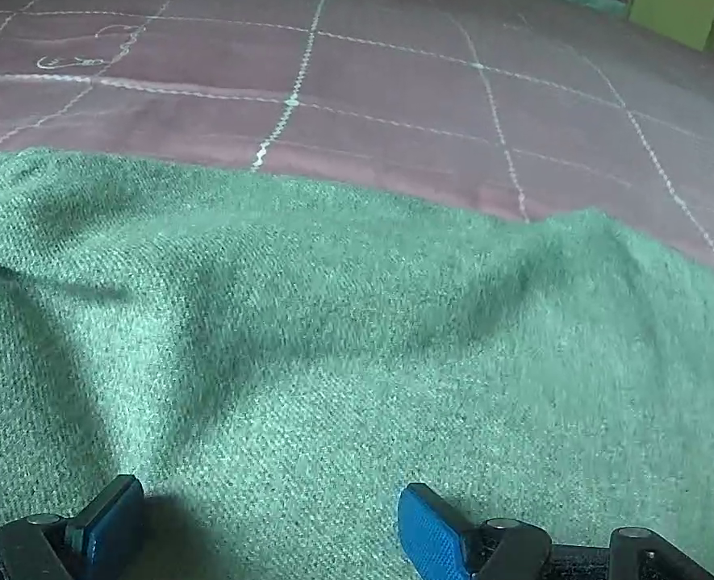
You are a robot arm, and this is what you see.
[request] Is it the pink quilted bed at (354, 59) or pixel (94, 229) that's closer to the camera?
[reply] pixel (94, 229)
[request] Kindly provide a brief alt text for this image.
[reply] A gripper is positioned over a green cloth beside a pink quilted cover.
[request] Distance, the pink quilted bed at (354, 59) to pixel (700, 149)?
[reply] 352 millimeters
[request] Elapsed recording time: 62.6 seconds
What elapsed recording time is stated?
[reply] 62.6 seconds
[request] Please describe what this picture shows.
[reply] The picture shows a rumpled green woven cloth lying in front of a pinkish stitched fabric, with two dark gripper fingers bearing blue pads at the bottom edge.
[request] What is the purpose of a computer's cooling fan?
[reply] It moves air to carry heat away from the computer's components.
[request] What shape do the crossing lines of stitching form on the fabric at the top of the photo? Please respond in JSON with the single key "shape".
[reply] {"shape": "four-sided grid cells"}
